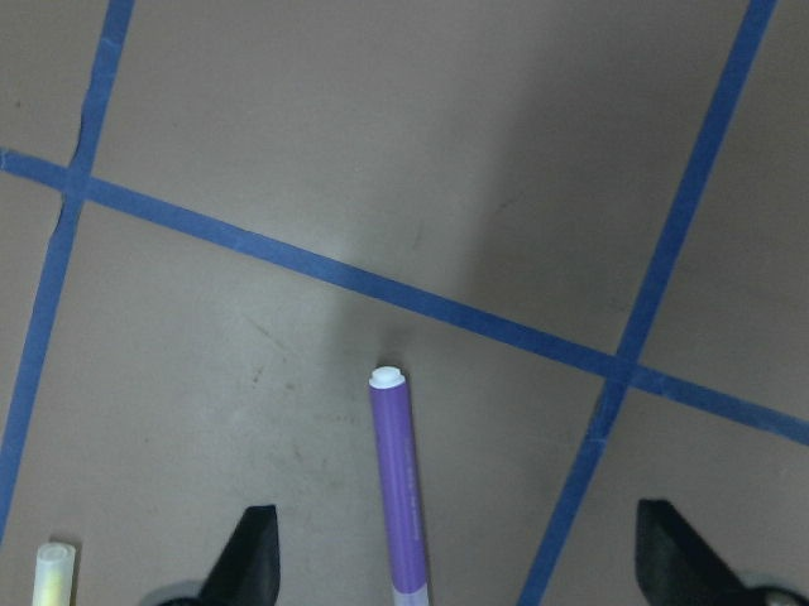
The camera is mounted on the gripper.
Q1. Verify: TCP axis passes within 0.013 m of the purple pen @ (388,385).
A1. nope

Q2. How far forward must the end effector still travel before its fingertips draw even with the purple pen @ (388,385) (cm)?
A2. 8 cm

